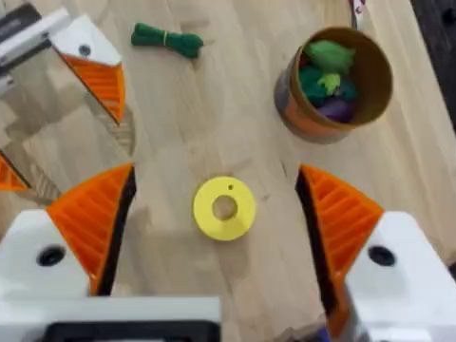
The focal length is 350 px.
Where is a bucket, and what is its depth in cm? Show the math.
Position in the image: (370, 76)
Edges: (295, 126), (376, 45)
Apparent size = sqrt((376 - 295)^2 + (126 - 45)^2) = 115 px
Actual size: about 15.2 cm
Depth = focal length * actual size / apparent size = 350 * 15.2 / 115 = 46.3 cm
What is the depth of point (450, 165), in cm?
58.5
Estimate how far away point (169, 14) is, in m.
0.521
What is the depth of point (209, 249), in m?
0.486
